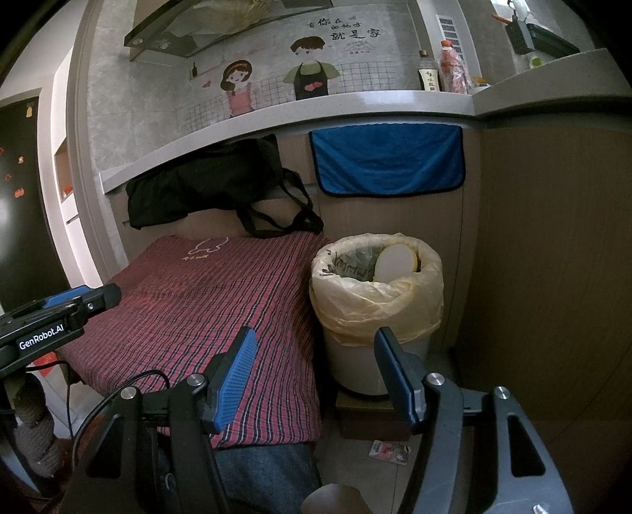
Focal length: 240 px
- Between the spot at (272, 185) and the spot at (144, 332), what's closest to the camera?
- The spot at (144, 332).
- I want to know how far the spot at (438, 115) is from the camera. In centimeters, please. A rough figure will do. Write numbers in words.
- Forty-two centimetres.
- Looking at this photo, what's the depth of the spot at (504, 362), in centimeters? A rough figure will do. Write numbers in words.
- Thirty-six centimetres.
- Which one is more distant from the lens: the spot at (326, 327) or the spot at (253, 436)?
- The spot at (326, 327).
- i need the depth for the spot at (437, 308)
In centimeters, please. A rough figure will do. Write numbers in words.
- Thirty-six centimetres.
